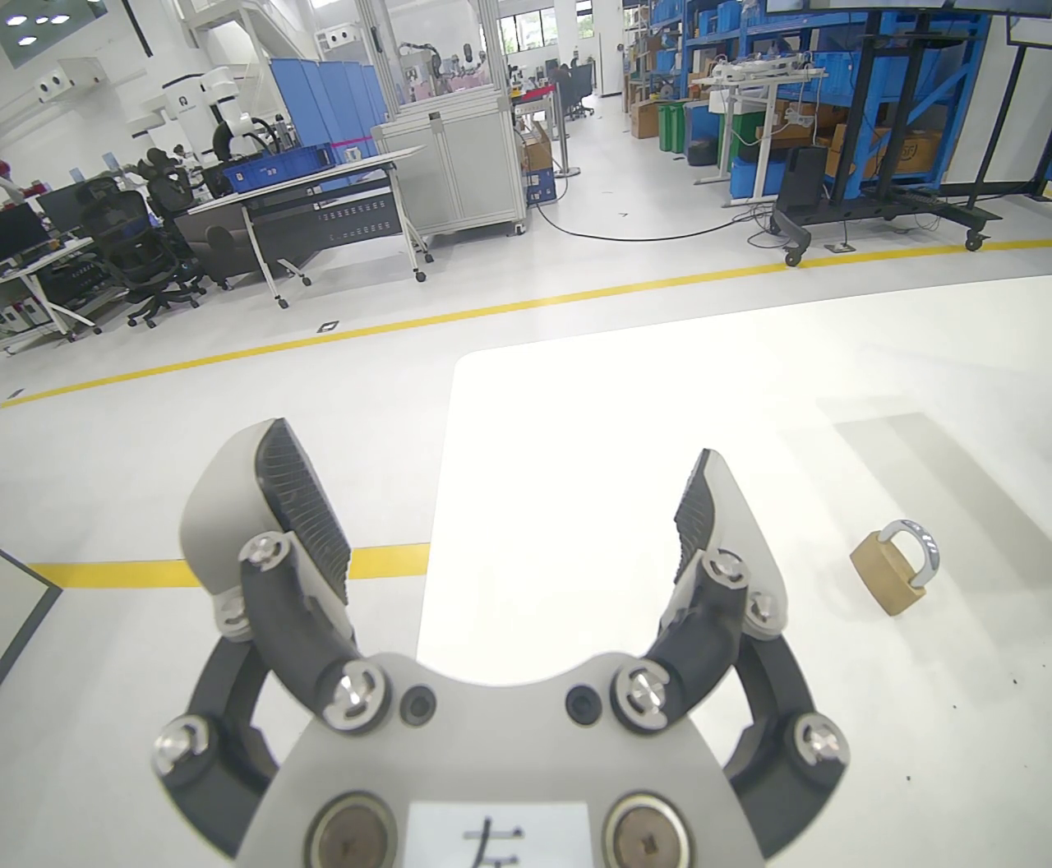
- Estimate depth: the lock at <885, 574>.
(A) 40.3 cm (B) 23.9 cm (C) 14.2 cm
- (B) 23.9 cm
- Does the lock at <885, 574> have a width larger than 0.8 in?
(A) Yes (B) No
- (A) Yes
